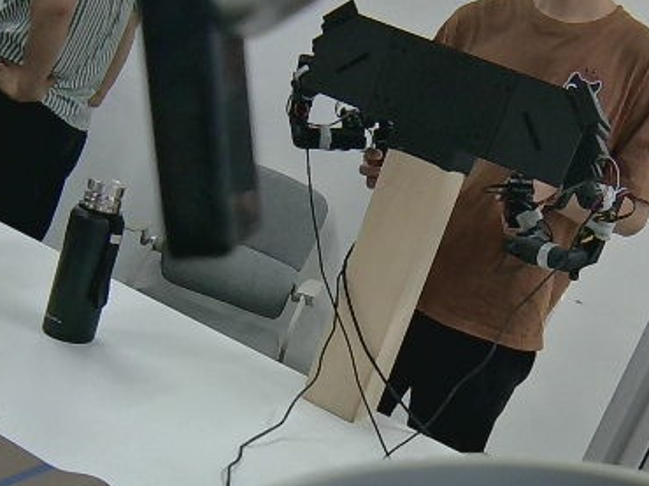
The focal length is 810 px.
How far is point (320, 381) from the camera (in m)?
1.22
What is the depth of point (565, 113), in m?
1.04
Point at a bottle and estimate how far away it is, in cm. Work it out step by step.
Location: (81, 265)
Endpoints: (67, 342), (107, 182)
Span in the image = √((107 - 67)² + (342 - 182)²) = 165 px
Actual span ≈ 22.7 cm
Depth = focal length × actual span / span in the image = 810 × 22.7 / 165 = 111.4 cm
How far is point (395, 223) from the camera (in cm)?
114.9
